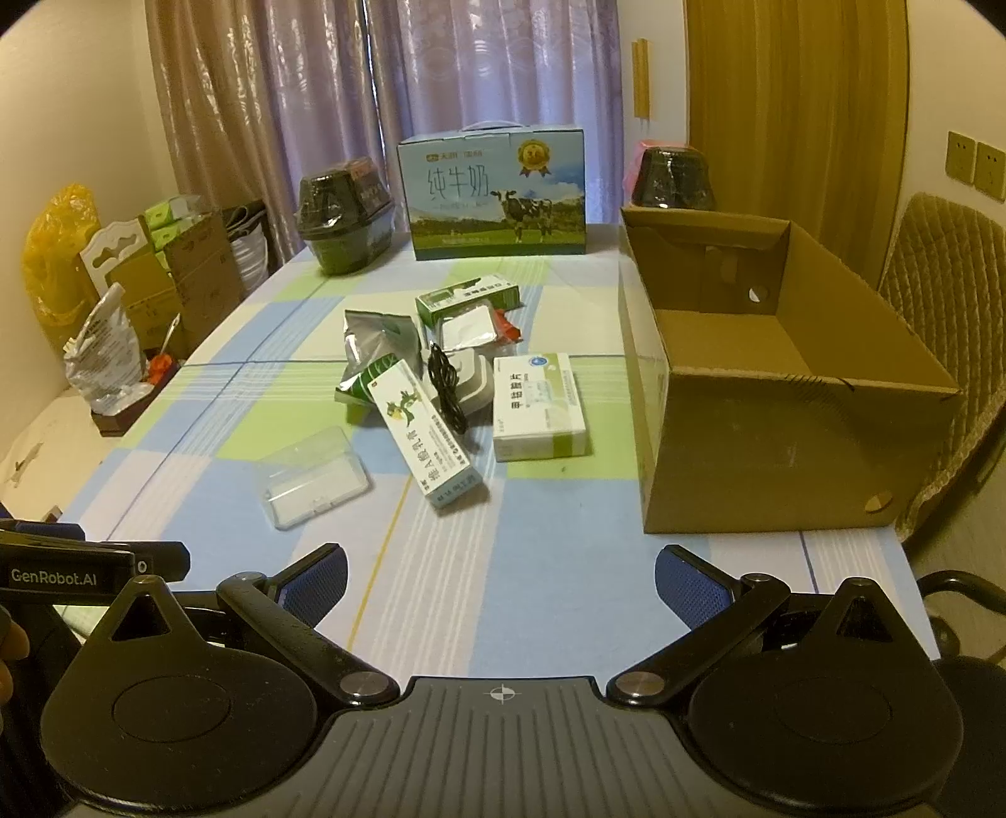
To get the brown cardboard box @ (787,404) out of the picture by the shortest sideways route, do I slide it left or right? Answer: Right.
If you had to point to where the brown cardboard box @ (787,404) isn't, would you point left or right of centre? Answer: Left.
